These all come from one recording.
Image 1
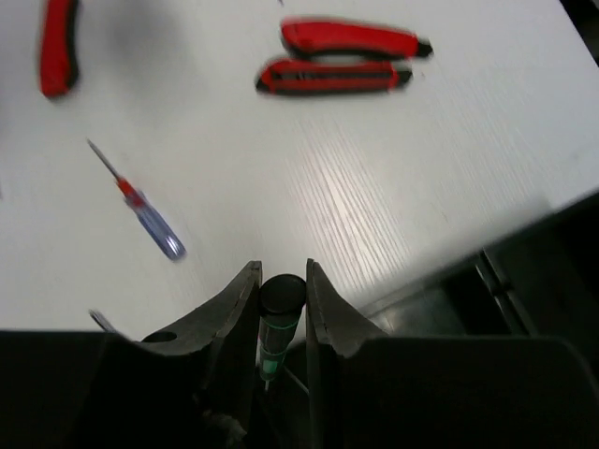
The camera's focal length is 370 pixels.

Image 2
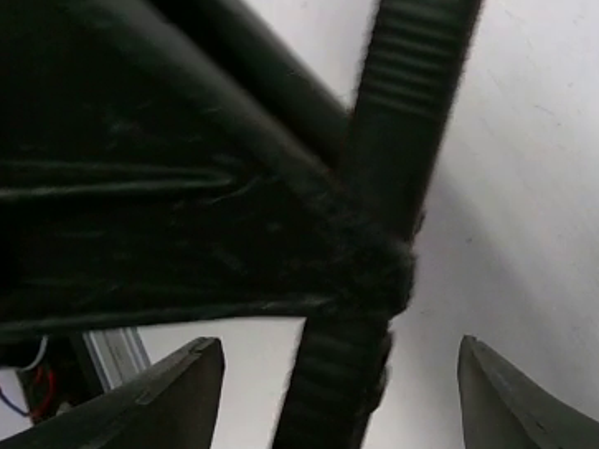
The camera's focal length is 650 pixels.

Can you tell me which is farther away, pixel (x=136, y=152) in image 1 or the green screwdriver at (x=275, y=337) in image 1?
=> pixel (x=136, y=152) in image 1
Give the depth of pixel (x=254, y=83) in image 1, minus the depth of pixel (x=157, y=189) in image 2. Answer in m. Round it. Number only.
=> 0.28
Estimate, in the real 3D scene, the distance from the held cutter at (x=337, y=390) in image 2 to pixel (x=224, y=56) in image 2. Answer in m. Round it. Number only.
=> 0.07
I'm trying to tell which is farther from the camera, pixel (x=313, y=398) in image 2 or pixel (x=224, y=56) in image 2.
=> pixel (x=224, y=56) in image 2
